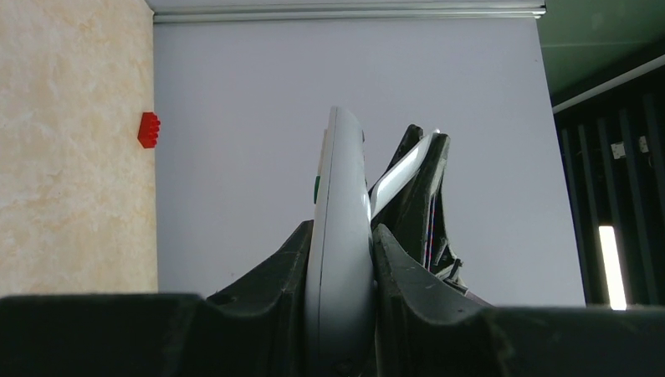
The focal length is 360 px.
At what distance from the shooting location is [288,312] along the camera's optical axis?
0.244ft

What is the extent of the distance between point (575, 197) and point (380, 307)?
2.645 meters

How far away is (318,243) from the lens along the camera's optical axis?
0.351ft

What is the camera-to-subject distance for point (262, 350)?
0.174 ft

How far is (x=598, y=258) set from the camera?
6.816ft

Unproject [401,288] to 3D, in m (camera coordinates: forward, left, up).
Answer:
(0.084, -0.016, -0.023)

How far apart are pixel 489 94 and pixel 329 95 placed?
0.392 metres

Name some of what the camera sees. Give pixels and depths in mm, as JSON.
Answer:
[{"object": "remote control", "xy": [340, 193], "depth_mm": 127}]

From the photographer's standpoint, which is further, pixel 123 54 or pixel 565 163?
pixel 565 163

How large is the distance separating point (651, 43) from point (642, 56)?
6.7 centimetres

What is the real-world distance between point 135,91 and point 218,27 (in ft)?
0.933

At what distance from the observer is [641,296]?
5.927 ft

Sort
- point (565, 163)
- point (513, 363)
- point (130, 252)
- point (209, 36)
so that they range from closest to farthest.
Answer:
point (513, 363), point (130, 252), point (209, 36), point (565, 163)

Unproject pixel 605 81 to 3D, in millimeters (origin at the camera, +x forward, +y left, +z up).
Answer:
(1849, -1443, 564)

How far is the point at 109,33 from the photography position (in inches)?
23.34

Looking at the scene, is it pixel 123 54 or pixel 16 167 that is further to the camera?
pixel 123 54

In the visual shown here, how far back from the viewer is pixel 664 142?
5.468 feet

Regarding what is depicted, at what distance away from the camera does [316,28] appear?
0.862m
